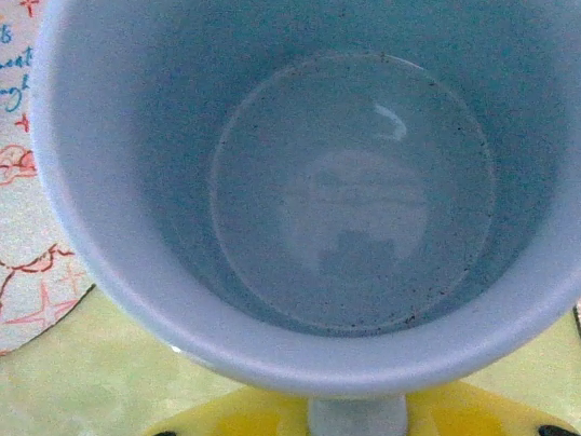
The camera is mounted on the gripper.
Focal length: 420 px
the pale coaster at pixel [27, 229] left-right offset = left 11.7 centimetres
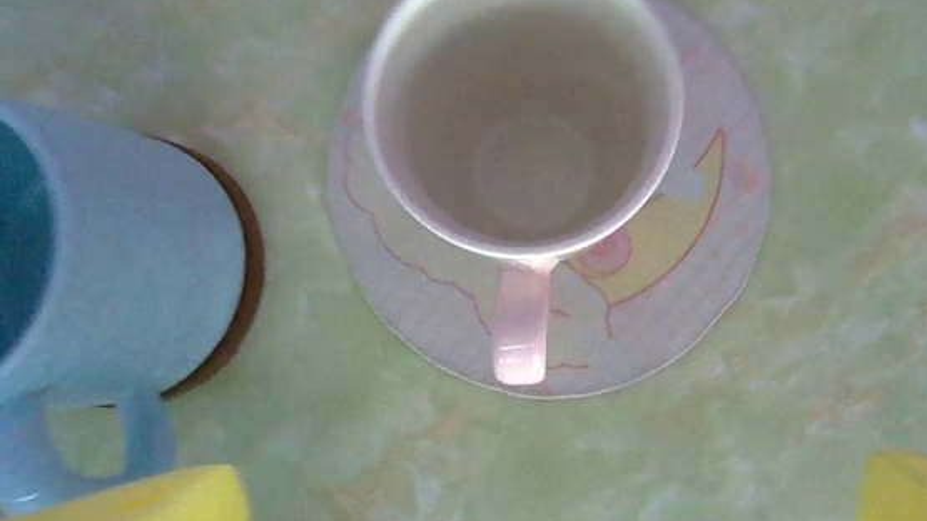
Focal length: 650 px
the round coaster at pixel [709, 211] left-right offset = right 6.7 centimetres
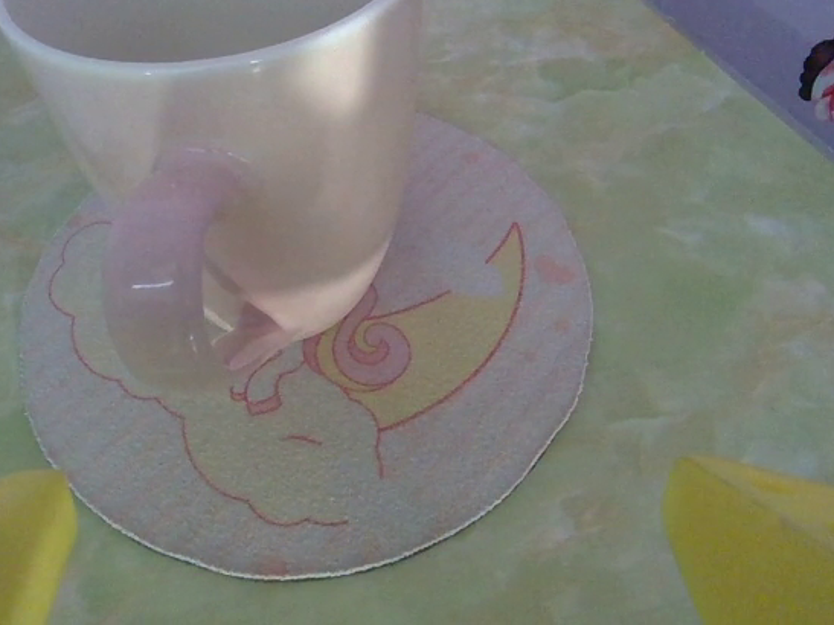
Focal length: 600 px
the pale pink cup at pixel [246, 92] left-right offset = left 1.9 centimetres
